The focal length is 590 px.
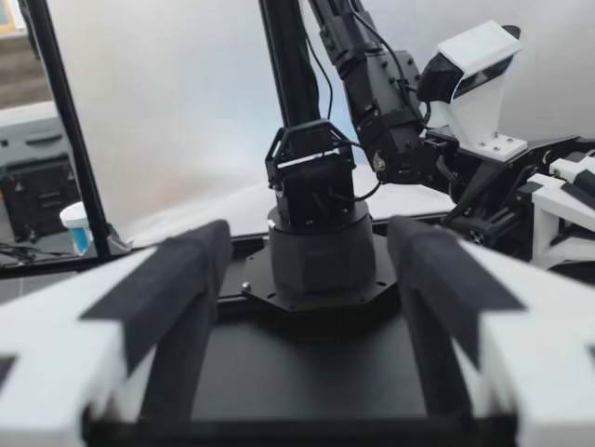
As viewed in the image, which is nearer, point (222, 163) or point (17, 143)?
point (222, 163)

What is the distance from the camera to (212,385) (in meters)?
0.589

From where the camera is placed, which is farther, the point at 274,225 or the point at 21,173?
the point at 21,173

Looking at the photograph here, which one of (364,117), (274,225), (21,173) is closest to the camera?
(364,117)

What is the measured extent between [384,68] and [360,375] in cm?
29.3

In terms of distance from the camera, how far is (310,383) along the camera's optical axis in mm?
574

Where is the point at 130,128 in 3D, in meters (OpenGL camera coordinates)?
(-0.231, 0.146, -0.834)

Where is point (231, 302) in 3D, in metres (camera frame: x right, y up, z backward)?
(-0.075, -0.084, -0.712)

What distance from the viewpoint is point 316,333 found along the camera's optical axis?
0.655m

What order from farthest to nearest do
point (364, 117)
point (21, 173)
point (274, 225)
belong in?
1. point (21, 173)
2. point (274, 225)
3. point (364, 117)

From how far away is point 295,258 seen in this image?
0.664 metres

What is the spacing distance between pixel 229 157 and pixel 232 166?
0.57 inches

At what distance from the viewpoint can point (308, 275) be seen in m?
0.670

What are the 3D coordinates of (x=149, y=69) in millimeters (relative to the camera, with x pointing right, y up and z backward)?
(-198, 222, -807)

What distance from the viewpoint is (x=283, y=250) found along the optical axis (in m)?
0.669

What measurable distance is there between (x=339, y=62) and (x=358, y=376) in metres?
0.301

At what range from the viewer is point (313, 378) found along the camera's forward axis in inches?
22.82

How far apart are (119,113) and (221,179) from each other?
6.93 inches

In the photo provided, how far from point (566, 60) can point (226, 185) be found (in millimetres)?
519

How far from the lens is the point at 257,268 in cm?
74.8

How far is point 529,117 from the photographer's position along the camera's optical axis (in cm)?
85.9

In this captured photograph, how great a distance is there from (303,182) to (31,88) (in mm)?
3318
